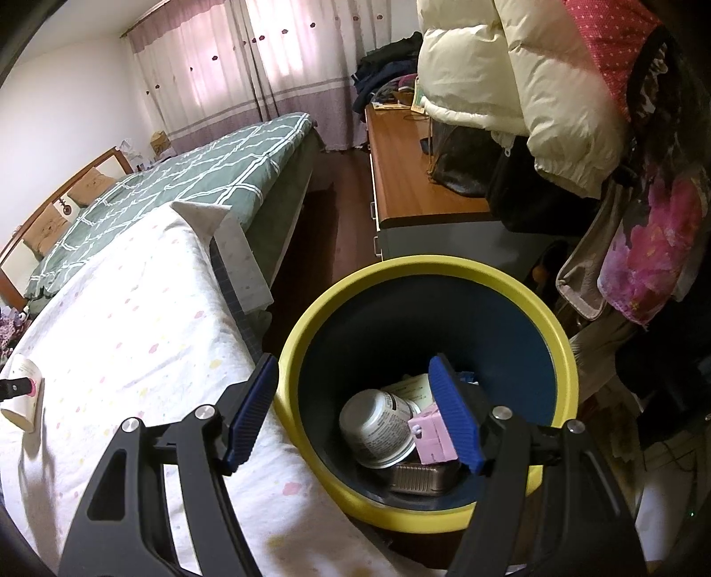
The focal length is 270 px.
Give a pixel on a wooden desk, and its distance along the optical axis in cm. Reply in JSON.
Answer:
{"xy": [413, 178], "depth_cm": 66.4}

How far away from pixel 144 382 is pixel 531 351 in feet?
1.06

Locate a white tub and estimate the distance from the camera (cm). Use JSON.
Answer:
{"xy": [378, 426], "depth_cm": 24.2}

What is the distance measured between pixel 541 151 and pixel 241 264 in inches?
19.48

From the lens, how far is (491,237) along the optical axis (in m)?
0.55

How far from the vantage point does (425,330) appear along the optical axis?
0.972 feet

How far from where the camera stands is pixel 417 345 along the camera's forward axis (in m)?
0.31

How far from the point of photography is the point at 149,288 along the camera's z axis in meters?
0.23

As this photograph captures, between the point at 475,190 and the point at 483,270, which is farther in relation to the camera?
the point at 475,190

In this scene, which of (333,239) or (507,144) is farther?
(333,239)

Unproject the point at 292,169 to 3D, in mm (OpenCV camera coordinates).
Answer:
(-312, -626, 1304)

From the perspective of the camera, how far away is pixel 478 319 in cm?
26.2

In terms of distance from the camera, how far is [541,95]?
14.0 cm

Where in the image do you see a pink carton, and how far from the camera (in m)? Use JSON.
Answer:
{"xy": [433, 440], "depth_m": 0.211}

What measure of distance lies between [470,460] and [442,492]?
0.19 m

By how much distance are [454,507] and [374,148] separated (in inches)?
39.73

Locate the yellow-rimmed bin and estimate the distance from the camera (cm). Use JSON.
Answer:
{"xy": [511, 284], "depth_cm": 21.9}

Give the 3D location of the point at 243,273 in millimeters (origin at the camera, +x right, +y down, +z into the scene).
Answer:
(-210, -32, 496)

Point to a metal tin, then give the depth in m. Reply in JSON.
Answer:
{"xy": [422, 480], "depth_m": 0.202}

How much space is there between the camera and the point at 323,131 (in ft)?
7.93

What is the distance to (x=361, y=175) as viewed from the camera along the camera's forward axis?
219.7 centimetres

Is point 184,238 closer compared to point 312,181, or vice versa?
point 184,238
